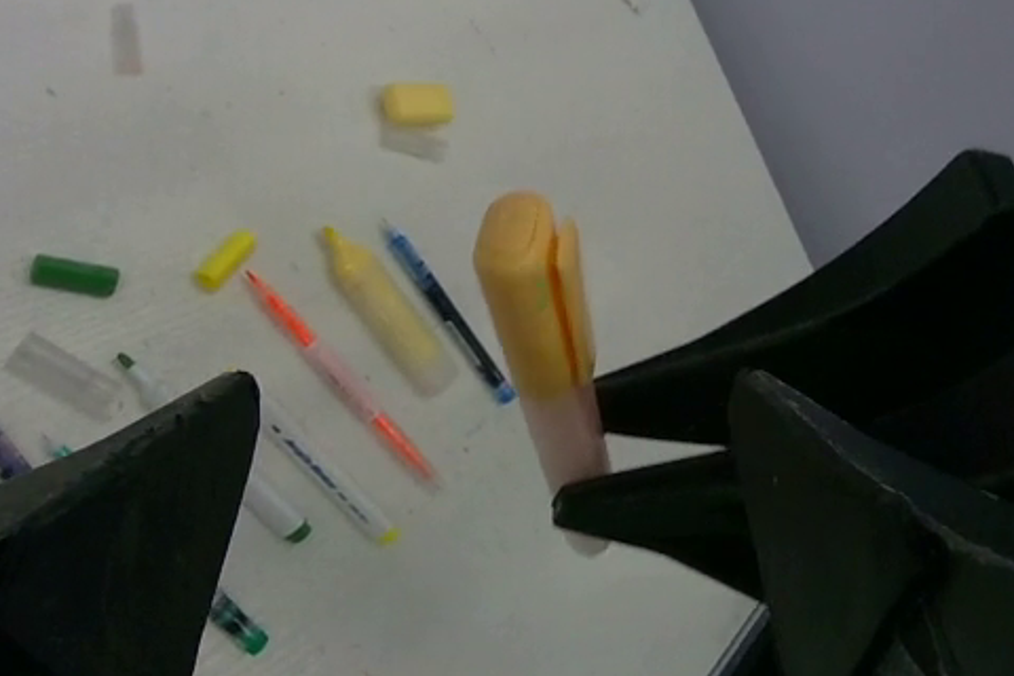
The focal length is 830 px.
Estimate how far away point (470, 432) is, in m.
0.45
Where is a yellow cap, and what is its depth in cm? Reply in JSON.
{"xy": [529, 267], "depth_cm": 15.0}
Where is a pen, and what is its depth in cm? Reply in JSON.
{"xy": [398, 241], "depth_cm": 44.4}
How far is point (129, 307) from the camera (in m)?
0.35
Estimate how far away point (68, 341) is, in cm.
32.9
